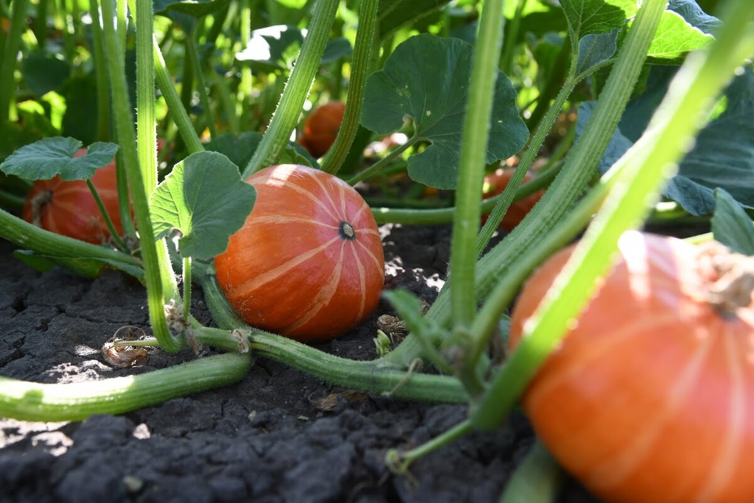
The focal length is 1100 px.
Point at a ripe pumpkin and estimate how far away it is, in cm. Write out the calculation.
Position in the image: (304, 256)
Edges: (302, 339), (304, 166)
Span in the image = sqrt((304 - 302)^2 + (339 - 166)^2) = 173 px
Real span ≈ 17.5 cm
Distance = focal length * real span / span in the image = 1100 * 17.5 / 173 = 111.3 cm
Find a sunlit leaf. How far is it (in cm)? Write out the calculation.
Position in the image: (202, 204)
Edges: (178, 246), (230, 161)
Span in the image = sqrt((230 - 178)^2 + (246 - 161)^2) = 100 px
Real span ≈ 9.0 cm
Distance = focal length * real span / span in the image = 1100 * 9.0 / 100 = 99.0 cm
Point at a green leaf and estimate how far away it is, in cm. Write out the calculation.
Position in the image: (438, 106)
Edges: (382, 68), (509, 156)
Span in the image = sqrt((509 - 382)^2 + (156 - 68)^2) = 155 px
Real span ≈ 16.4 cm
Distance = focal length * real span / span in the image = 1100 * 16.4 / 155 = 116.4 cm
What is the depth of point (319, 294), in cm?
111.2
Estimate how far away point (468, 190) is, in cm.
89.0
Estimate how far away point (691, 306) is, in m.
0.81
